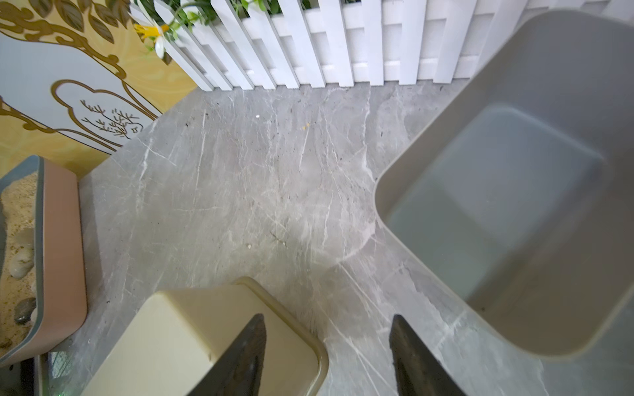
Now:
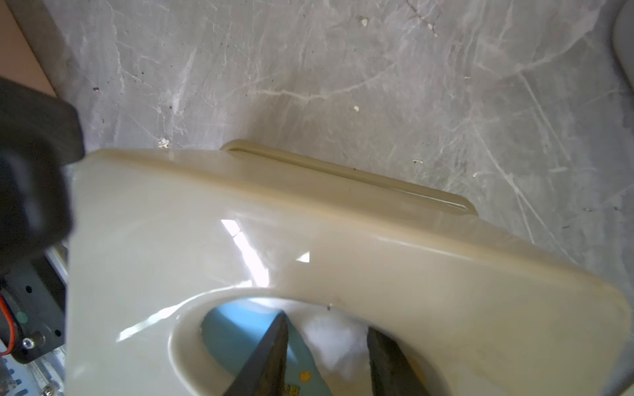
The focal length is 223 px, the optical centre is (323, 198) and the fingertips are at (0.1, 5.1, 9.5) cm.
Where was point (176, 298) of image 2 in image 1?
out of view
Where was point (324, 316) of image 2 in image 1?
out of view
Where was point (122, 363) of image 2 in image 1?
out of view
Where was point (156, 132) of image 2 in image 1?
[130, 327]
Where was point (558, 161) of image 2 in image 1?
[381, 323]
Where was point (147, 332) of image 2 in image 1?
out of view
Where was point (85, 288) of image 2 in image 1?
out of view
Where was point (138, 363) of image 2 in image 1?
out of view
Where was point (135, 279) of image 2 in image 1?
out of view
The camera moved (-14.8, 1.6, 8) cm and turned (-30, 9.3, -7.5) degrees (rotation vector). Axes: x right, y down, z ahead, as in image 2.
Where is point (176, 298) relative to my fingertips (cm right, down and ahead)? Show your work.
Match in image 1: out of view, so can't triangulate
Estimated depth ≈ 7.6 cm
Right of the camera ≈ -5.0 cm
Down from the camera ≈ 3.2 cm
From the fingertips = (right, down, depth) - fingertips = (-5.0, 3.2, 7.6) - (0.1, 5.1, 9.5) = (-5.1, -1.9, -1.9) cm
Is that point where the fingertips would close? no
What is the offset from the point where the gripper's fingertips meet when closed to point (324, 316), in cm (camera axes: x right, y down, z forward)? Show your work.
Match in image 1: out of view, so can't triangulate
Estimated depth ≈ 8.7 cm
Right of the camera ≈ 0.0 cm
Down from the camera ≈ 4.3 cm
From the fingertips = (right, down, depth) - fingertips = (0.0, 4.3, 8.7) - (0.1, 5.1, 9.5) = (-0.1, -0.8, -0.8) cm
Is that point where the fingertips would close? maybe
